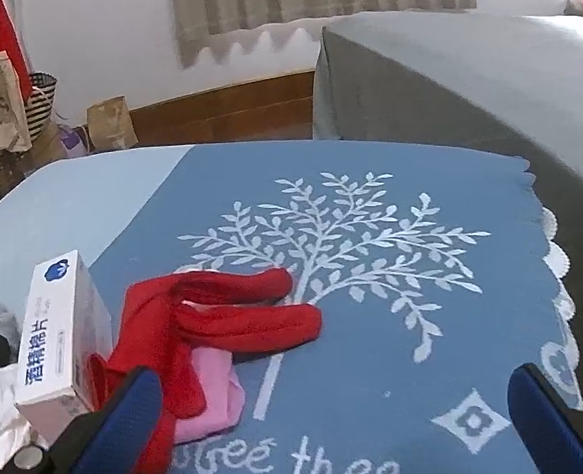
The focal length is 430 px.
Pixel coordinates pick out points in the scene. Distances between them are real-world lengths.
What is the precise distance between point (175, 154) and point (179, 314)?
0.961 ft

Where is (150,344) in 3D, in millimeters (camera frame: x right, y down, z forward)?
(-57, 42, 160)

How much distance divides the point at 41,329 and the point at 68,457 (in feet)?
0.402

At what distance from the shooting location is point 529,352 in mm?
180

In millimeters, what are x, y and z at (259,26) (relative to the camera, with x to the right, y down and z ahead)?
(-175, -1017, 1874)

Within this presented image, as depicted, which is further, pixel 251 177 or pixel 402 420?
pixel 251 177

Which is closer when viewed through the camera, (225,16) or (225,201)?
(225,201)

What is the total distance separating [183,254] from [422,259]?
162mm

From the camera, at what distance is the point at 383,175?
0.337m

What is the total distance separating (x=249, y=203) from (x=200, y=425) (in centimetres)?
19.8

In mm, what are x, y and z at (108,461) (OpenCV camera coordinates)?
(-42, 48, 77)

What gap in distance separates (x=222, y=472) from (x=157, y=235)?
0.659ft

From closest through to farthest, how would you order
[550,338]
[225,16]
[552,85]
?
[550,338], [552,85], [225,16]

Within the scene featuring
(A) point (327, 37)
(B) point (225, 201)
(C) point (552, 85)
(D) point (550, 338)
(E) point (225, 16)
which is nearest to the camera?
(D) point (550, 338)

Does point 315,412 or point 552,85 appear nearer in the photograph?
point 315,412

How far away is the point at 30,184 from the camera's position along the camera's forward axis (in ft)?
1.558

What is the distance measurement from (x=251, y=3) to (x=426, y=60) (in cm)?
121.4

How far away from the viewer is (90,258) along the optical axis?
30.9 centimetres

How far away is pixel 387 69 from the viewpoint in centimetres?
101.3

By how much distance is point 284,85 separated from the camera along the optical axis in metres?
2.052

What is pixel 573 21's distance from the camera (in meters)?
1.379

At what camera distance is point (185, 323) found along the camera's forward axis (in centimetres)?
18.1

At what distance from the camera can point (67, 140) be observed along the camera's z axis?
181.0cm
